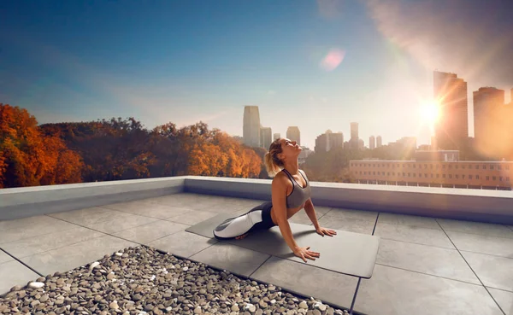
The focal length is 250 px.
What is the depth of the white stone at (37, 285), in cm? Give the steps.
Opposite edges: (28, 285), (44, 284)
True span ≈ 14.4 cm
Apparent span = √((44 − 28)² + (285 − 284)²) = 16 px
Distance from the camera = focal length × true span ÷ apparent span = 250 × 14.4 ÷ 16 = 225.0 cm
